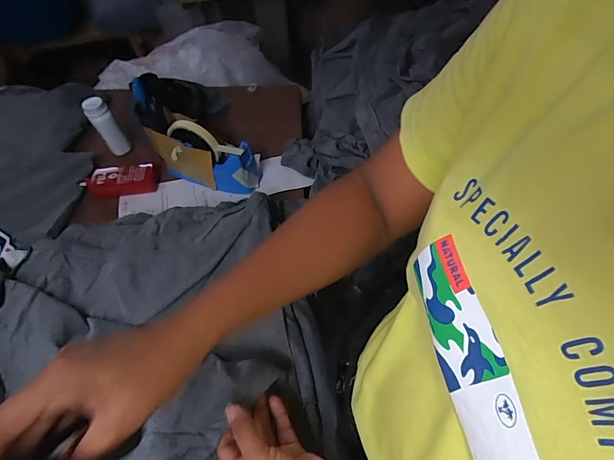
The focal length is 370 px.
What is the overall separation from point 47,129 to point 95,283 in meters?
0.398

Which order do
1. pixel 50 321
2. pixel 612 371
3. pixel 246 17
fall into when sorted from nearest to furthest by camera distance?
pixel 612 371, pixel 50 321, pixel 246 17

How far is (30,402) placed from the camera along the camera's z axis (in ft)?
0.656

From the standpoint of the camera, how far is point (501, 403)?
0.166m

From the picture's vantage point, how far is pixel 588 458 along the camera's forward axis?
0.436 feet

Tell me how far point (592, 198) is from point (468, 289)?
0.069m

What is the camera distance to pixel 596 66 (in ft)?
0.510

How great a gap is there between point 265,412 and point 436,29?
0.674 m

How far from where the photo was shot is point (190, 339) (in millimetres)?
248

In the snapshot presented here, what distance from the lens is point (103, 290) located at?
0.429 metres

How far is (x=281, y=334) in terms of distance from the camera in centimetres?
41.9

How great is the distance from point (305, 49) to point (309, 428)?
1477 millimetres

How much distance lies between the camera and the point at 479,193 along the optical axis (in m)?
0.197

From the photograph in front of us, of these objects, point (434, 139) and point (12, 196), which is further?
point (12, 196)

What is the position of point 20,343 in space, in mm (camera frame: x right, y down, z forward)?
(-285, 113, 367)

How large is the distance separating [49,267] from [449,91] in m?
0.478

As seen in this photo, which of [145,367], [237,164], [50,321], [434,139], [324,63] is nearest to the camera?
[145,367]

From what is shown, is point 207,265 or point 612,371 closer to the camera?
point 612,371

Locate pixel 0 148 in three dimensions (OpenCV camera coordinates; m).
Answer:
(-0.552, -0.146, 0.664)

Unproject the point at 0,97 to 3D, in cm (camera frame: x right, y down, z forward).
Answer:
(-62.6, -27.1, 75.3)

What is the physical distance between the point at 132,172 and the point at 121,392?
0.463 m

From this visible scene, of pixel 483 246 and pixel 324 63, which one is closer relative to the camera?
pixel 483 246

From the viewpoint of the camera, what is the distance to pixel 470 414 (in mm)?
179
